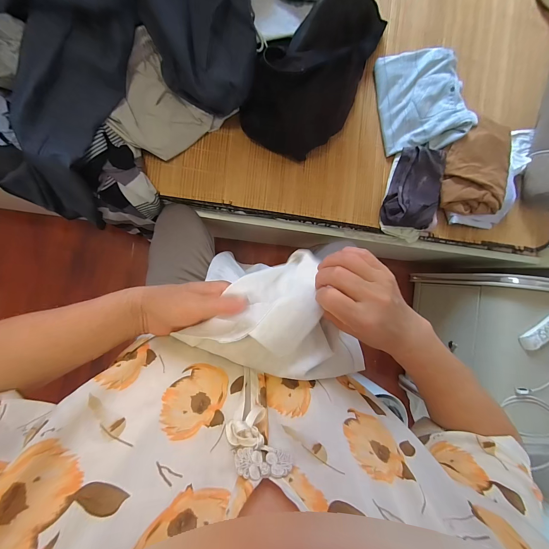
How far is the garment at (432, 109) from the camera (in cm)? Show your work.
Opposite edges: (416, 50), (433, 149)
Actual size: about 26.3 cm
Size in the image = sqrt((433 - 416)^2 + (149 - 50)^2) = 100 px
Focal length: about 270 px
Distance from the camera = focal length * actual size / size in the image = 270 * 26.3 / 100 = 71.0 cm
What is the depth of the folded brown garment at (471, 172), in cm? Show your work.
Opposite edges: (483, 117), (469, 215)
Actual size: about 26.1 cm
Size in the image = sqrt((483 - 469)^2 + (215 - 117)^2) = 99 px
Distance from the camera = focal length * actual size / size in the image = 270 * 26.1 / 99 = 71.2 cm
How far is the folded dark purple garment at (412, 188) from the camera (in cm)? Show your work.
Opposite edges: (425, 146), (402, 229)
Actual size: about 22.3 cm
Size in the image = sqrt((425 - 402)^2 + (229 - 146)^2) = 86 px
Distance from the camera = focal length * actual size / size in the image = 270 * 22.3 / 86 = 70.0 cm
